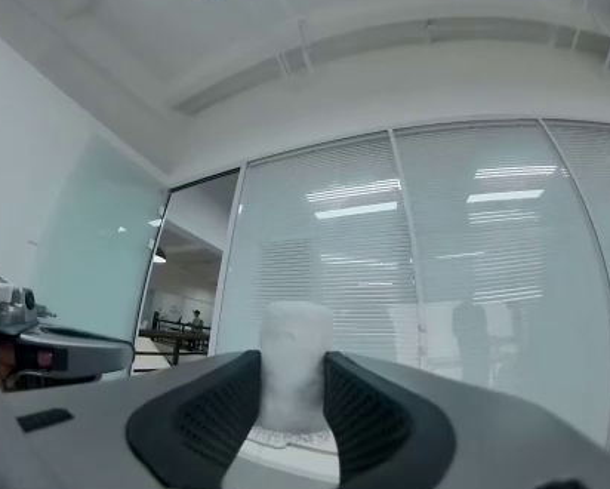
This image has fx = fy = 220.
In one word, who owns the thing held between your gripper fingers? Unknown
What's the z-distance of the small white cylinder at pixel (292, 362) from the camera (m)? Round it. It's about 0.1 m away.
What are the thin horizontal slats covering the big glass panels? They are window blinds.
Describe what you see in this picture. A gripper with dark ridged fingers holds a white, roughly cylindrical object in a room with glass partitions, blinds and an open doorway.
Now determine: the spot at (324, 221) or the spot at (289, 159), which is farther from the camera? The spot at (289, 159) is deeper.
How far does the camera sit from the spot at (419, 71) (m)? Round it. Maybe 1.4 m.
What depth does the camera see the spot at (430, 239) at (m)? Round it. That's 1.0 m.
